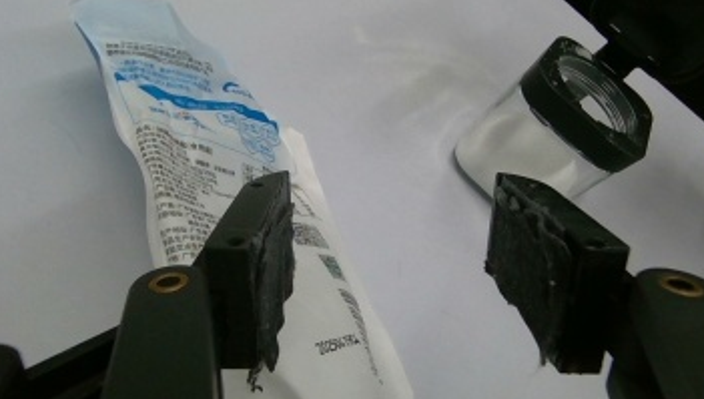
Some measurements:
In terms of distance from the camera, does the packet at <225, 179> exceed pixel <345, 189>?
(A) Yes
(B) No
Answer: (B) No
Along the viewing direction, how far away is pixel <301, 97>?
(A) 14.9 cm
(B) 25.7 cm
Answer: (B) 25.7 cm
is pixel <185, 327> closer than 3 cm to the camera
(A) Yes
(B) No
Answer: (B) No
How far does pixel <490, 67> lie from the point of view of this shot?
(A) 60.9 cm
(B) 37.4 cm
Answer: (B) 37.4 cm
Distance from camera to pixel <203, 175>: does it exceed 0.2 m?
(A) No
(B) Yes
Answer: (A) No
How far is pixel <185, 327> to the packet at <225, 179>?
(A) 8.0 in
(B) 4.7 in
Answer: (B) 4.7 in
